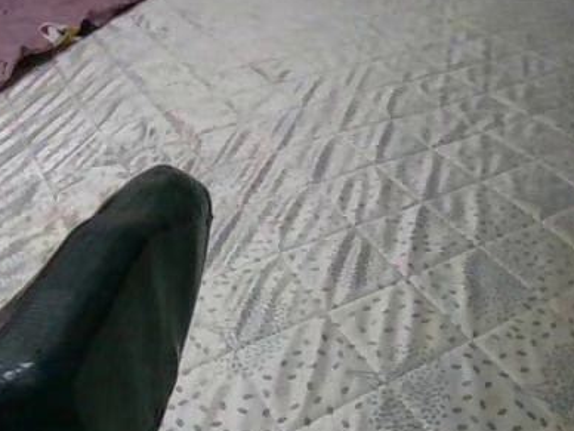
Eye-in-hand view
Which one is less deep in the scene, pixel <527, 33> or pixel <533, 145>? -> pixel <533, 145>
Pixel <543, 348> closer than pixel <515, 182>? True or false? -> true
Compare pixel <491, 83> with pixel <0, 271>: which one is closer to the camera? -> pixel <0, 271>
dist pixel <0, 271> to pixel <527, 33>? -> 99.9 cm
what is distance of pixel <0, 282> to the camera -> 67.7 cm
